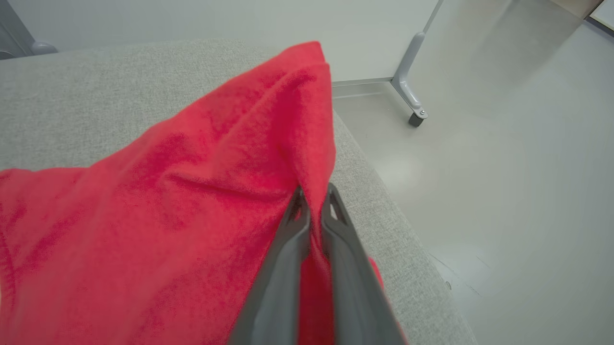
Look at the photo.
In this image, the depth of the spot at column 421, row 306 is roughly 6.7 in.
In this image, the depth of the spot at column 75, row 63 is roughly 9.2 in.
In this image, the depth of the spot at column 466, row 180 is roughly 24.6 in.
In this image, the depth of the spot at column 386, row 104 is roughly 33.5 in.
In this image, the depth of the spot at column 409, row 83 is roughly 37.2 in.
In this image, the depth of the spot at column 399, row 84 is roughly 33.7 in.
